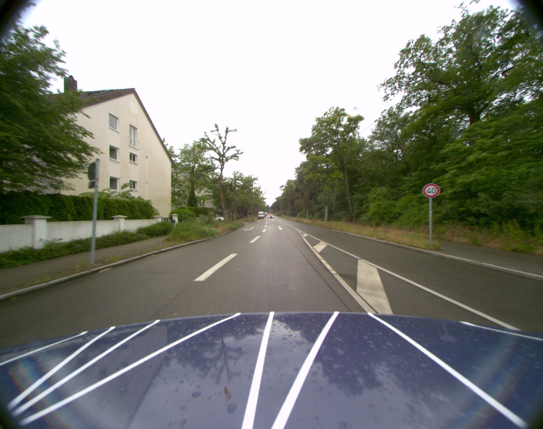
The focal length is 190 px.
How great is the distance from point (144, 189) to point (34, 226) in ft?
47.0

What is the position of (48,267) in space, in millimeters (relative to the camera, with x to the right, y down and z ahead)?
(-7192, 1623, 6117)

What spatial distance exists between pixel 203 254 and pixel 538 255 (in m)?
13.6

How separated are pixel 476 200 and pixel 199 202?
33524 mm

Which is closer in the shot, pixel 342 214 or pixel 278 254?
pixel 278 254

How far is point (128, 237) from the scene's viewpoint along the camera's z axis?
10.3 metres

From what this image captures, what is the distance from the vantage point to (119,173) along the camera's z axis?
1696 centimetres

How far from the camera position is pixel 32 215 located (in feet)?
23.0

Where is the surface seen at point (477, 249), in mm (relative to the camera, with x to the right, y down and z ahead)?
(10331, 1638, 9626)

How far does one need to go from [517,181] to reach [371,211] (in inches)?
452

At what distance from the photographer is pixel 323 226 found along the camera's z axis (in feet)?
69.4

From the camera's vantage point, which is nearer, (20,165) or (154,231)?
(20,165)

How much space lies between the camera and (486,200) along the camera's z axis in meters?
10.0

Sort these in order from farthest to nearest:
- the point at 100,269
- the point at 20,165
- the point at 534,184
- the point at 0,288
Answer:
1. the point at 534,184
2. the point at 20,165
3. the point at 100,269
4. the point at 0,288

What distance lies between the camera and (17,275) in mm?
5264

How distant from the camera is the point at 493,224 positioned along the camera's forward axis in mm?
10753

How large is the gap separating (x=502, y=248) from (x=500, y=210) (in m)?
2.34

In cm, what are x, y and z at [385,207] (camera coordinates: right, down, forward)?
(1174, -95, 1986)

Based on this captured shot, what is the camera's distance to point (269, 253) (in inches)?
315

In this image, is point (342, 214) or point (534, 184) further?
point (342, 214)

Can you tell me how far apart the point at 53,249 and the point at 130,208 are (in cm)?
548

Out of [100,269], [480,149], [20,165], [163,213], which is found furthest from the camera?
[163,213]

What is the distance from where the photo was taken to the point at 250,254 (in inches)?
305
